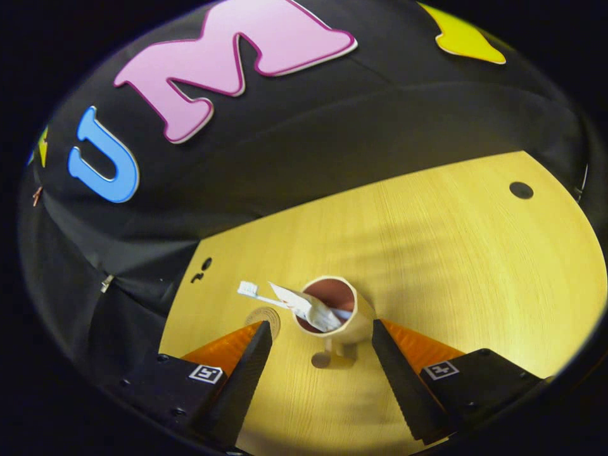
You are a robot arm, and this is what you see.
> How far does the camera sit from pixel (419, 226)? In centimeters, please. Format: JSON
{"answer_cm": 31.3}
> Find the distance between pixel (313, 133) and the camera. In centimeters, please. Format: JSON
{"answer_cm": 31.2}
> How much depth separates pixel (182, 151) from pixel (163, 310)? In centimeters, please. Format: JSON
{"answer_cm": 45.0}
> Need to know how much deeper pixel (321, 142) is than pixel (315, 369). In centimeters, please. Format: JSON
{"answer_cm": 9.4}
